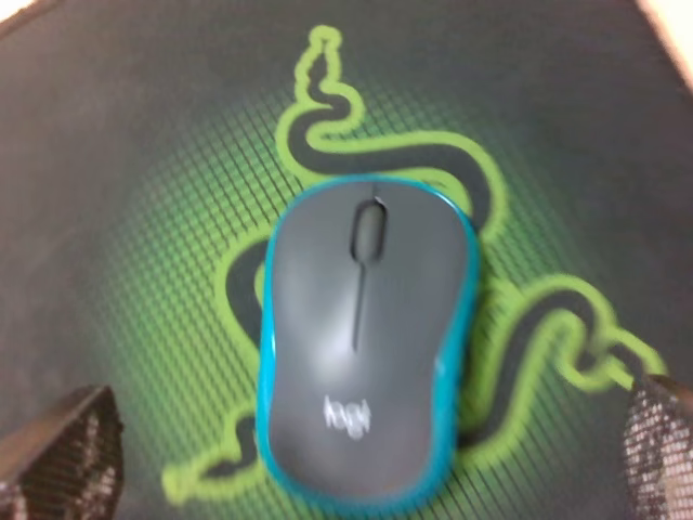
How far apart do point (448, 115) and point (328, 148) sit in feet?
0.13

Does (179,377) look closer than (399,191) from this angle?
No

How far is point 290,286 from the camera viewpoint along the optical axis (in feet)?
0.56

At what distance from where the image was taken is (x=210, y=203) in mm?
202

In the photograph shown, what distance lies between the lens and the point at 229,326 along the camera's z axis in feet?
0.65

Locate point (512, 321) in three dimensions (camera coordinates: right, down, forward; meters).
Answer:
(0.051, 0.017, 0.198)

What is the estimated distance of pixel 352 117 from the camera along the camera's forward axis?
0.664 ft

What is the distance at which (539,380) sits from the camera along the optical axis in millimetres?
197

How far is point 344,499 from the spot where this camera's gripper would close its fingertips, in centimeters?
5.4

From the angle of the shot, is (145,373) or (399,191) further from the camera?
(145,373)

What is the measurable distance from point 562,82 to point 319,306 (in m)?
0.10

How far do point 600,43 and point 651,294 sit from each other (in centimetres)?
7.7

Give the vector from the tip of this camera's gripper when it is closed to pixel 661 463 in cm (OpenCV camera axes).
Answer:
(4.7, 0.2, -1.2)

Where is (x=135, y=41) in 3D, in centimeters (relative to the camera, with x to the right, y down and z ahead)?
(-6.6, -7.0, 20.8)

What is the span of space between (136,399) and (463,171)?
12.2 centimetres

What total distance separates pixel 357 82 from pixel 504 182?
0.179 feet

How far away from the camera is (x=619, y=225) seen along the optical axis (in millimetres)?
197

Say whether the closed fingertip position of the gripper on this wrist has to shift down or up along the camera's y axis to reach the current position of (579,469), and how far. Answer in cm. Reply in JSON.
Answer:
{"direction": "down", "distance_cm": 3.0}

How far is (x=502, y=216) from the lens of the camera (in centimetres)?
19.9

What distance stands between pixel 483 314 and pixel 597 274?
0.117 feet

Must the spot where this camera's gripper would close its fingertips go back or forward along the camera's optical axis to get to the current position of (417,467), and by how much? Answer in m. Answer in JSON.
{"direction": "forward", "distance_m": 0.044}

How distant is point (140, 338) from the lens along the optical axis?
20.1cm

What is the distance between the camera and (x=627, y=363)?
0.20 m

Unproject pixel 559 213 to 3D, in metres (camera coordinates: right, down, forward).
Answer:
(0.065, -0.015, 0.198)
